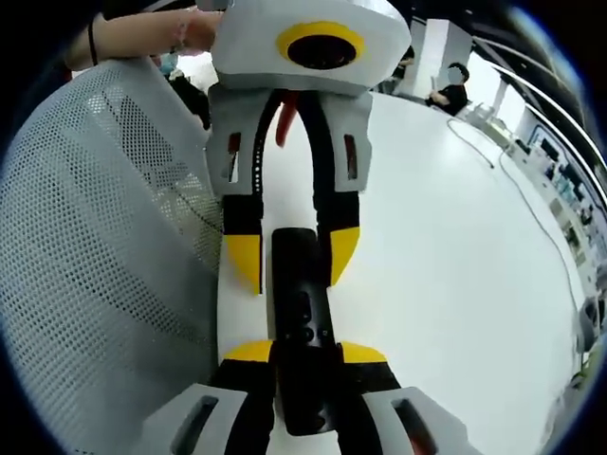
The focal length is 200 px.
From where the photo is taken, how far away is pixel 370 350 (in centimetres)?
8.6

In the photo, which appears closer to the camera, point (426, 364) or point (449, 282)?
point (426, 364)

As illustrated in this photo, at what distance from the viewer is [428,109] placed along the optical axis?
1.883ft

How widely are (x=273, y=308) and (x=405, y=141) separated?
1.220ft

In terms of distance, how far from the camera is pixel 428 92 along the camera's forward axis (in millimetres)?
2046

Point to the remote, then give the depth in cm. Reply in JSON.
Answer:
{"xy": [302, 322], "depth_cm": 11.6}

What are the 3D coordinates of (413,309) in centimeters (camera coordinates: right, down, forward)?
(9.1, 5.5, 14.1)

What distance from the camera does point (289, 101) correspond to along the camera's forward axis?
4.26 inches

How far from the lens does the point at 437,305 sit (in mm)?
142

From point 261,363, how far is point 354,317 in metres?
0.084

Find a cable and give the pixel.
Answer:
(522, 195)

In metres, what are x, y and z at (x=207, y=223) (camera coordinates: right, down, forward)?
(-0.099, -0.020, 0.188)

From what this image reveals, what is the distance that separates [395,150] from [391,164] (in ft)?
0.189

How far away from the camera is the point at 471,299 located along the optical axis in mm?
143

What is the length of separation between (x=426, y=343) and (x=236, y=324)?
14.9 cm

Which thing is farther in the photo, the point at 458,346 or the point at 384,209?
the point at 384,209

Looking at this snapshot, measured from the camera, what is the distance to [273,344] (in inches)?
3.92

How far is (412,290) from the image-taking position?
0.151 metres

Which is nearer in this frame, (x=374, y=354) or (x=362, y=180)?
(x=374, y=354)

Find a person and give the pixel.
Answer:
[453, 90]
